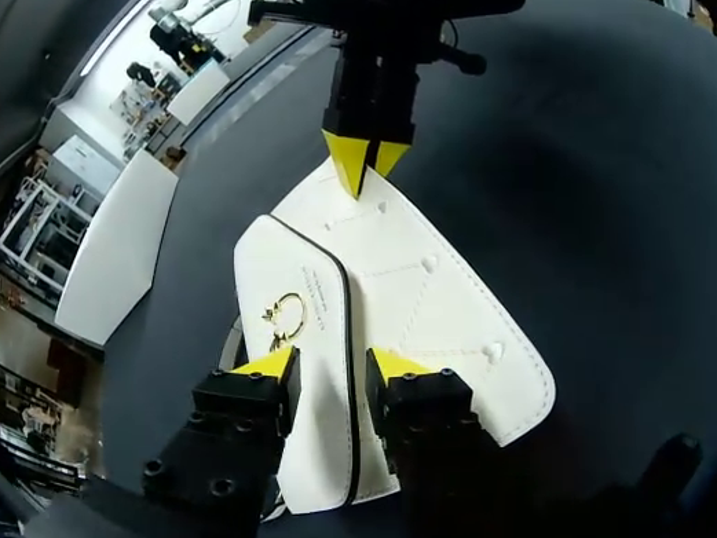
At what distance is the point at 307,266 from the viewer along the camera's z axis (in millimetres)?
156

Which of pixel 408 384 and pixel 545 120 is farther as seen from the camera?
pixel 545 120

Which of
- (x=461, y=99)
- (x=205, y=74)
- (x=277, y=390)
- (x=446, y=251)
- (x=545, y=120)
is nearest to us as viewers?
(x=277, y=390)

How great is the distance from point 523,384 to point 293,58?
2.931 ft

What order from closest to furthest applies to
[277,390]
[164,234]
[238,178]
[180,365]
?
1. [277,390]
2. [180,365]
3. [238,178]
4. [164,234]

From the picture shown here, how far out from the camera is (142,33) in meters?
2.49

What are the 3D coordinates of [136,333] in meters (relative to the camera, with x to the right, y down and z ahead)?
(-0.369, 0.119, 0.380)

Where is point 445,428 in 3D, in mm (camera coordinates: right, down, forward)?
(25, 44, 69)

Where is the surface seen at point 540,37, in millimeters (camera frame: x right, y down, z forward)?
(236, -273, 219)

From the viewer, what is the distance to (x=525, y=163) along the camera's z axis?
0.18m

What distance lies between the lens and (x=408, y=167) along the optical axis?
236 millimetres

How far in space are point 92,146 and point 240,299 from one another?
526.7cm

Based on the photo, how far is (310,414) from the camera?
12.1 centimetres

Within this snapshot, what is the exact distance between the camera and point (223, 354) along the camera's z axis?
0.804 ft

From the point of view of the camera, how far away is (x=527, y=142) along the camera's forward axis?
0.18 m

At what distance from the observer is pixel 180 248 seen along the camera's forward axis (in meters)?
0.41

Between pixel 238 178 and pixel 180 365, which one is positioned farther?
pixel 238 178

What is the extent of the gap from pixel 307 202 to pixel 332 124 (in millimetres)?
60

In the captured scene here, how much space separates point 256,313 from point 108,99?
577.9 cm

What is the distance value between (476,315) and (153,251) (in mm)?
560

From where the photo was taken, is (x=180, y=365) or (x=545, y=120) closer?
(x=545, y=120)

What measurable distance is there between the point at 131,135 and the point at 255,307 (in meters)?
5.61

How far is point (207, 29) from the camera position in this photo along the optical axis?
2.92m
